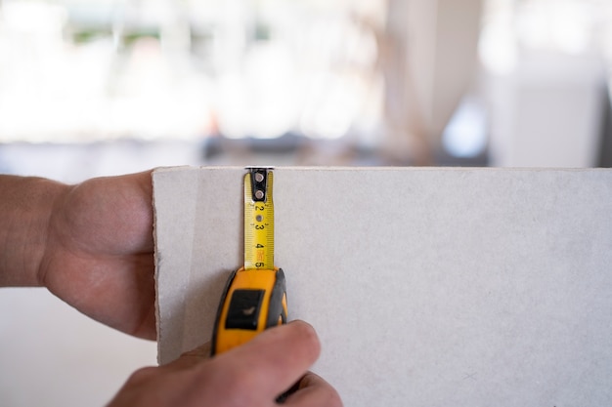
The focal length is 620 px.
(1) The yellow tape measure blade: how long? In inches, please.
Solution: 2.1 inches, roughly.
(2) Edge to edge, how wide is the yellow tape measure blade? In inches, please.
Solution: It's about 0.6 inches across.
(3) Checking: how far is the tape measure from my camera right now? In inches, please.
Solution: Estimated at 12.7 inches.
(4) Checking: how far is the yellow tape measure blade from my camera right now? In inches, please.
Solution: I'd say 13.2 inches.
